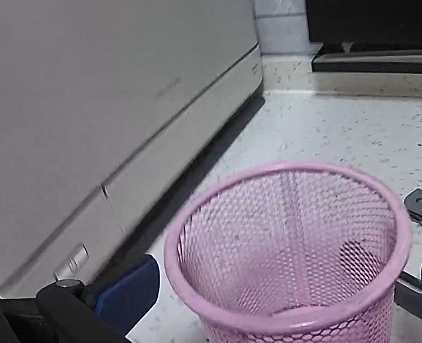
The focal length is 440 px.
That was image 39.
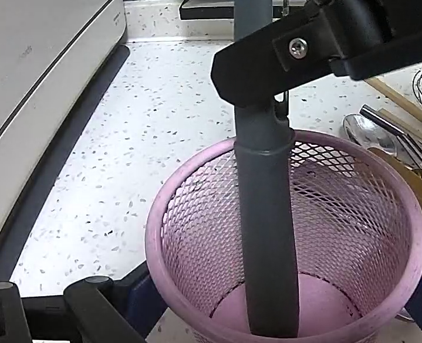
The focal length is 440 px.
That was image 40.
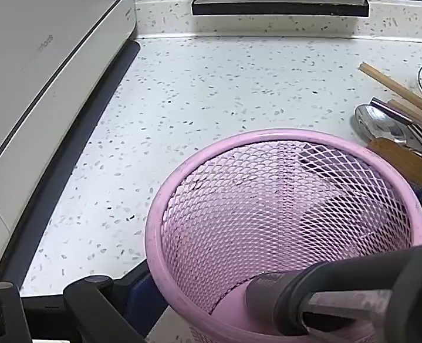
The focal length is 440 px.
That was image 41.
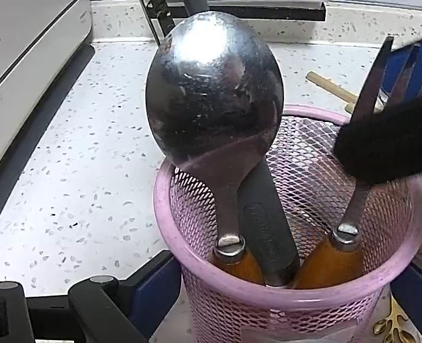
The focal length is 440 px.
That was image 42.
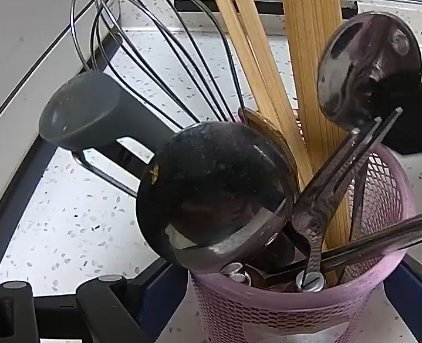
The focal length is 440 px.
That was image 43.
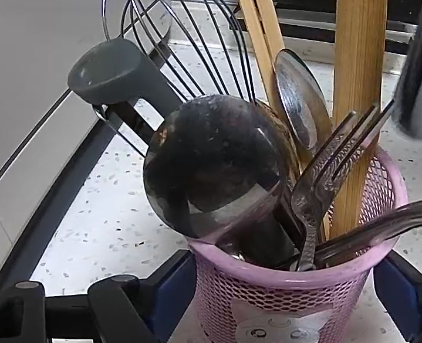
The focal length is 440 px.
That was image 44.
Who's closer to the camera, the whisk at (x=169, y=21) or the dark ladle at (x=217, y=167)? The dark ladle.
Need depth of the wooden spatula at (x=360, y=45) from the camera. 148 millimetres.
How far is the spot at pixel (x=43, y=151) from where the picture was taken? 246 millimetres.
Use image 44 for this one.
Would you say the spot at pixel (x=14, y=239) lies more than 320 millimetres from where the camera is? No.
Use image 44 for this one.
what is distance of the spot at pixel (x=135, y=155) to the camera 311 millimetres.
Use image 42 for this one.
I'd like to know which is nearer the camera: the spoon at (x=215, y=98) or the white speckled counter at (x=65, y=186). The spoon.
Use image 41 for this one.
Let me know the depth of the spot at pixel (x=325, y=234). 168 millimetres.
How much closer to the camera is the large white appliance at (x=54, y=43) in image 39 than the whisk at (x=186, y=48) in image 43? 179 millimetres.
